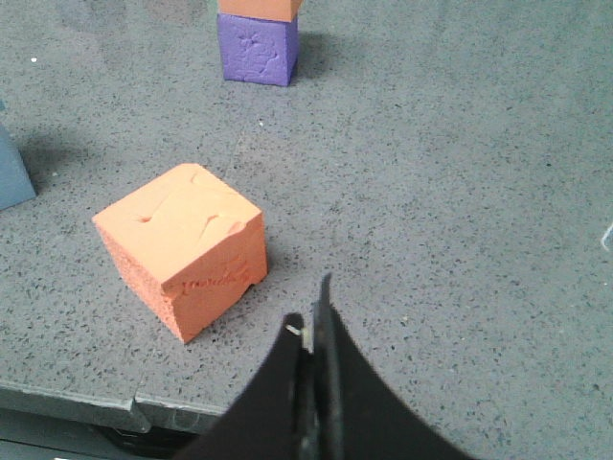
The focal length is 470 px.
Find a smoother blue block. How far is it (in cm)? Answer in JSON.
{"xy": [259, 48], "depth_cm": 40.1}
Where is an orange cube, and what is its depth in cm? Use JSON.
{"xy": [184, 237], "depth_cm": 23.3}
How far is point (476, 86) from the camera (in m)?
0.428
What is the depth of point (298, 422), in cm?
7.5
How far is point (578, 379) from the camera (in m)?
0.249
